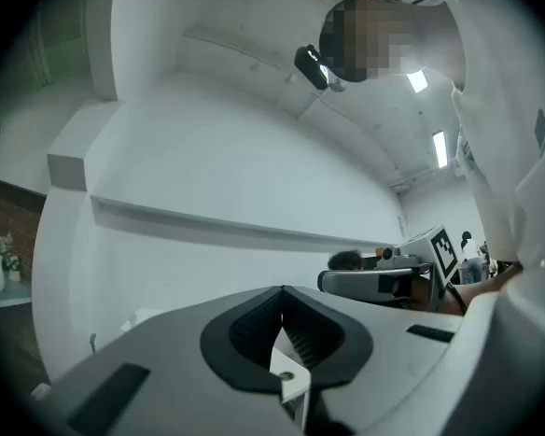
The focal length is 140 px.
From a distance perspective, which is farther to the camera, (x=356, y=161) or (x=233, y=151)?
(x=356, y=161)

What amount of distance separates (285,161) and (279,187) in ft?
1.047

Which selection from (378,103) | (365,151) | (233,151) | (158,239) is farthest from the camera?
(365,151)

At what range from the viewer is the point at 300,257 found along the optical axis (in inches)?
50.15

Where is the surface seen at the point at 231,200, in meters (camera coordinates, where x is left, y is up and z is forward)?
(0.285, 0.123, 0.968)

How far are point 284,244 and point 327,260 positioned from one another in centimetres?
55.3

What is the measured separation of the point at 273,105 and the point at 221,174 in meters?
1.351

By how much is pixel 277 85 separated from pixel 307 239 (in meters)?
1.859

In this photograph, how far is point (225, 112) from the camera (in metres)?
1.168

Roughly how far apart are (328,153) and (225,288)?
78.35 inches

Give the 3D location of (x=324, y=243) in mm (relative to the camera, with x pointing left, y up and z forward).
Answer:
(-561, -279, 1462)

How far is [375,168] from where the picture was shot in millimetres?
2425

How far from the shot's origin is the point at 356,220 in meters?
1.633

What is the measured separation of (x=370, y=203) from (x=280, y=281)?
1888 mm

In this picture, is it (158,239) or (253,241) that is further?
(253,241)

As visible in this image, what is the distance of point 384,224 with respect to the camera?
2.038m

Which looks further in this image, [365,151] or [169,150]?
[365,151]

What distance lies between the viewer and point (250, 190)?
105.7 cm

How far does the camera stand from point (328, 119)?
1.663 metres

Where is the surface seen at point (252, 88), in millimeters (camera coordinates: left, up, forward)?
(280, 1618, 1372)

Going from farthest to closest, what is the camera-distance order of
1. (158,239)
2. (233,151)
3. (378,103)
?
(378,103)
(233,151)
(158,239)

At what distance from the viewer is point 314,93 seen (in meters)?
1.333

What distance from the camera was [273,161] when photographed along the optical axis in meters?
1.258
